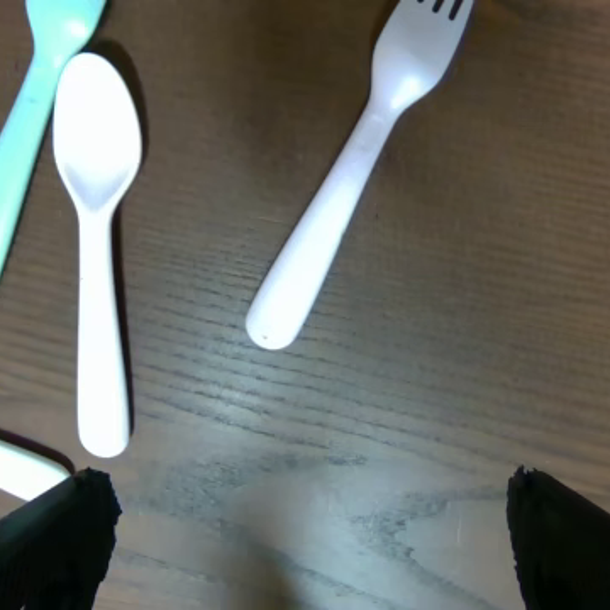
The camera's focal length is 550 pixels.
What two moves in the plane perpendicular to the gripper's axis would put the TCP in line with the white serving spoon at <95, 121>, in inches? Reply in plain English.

To line the gripper up with the white serving spoon at <95, 121> in its own frame, it should move 3 inches to the left and 2 inches up.

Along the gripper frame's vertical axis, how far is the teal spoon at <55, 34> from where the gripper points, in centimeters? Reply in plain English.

In the gripper's frame, the vertical correction needed to align with the teal spoon at <55, 34> is 7 centimeters up.

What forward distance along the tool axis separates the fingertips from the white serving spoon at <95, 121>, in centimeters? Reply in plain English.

The approach depth from the fingertips to the white serving spoon at <95, 121> is about 14 centimeters.

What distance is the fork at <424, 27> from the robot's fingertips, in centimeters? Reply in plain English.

Right now, the fork at <424, 27> is 16 centimeters from the gripper tips.

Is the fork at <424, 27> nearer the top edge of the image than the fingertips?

Yes.

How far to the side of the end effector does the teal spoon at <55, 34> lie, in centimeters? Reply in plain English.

The side-to-side move that centers the gripper on the teal spoon at <55, 34> is 9 centimeters to the left.

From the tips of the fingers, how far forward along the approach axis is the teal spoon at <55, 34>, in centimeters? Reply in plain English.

Along where the gripper points, the separation between its tips and the teal spoon at <55, 34> is 14 centimeters.

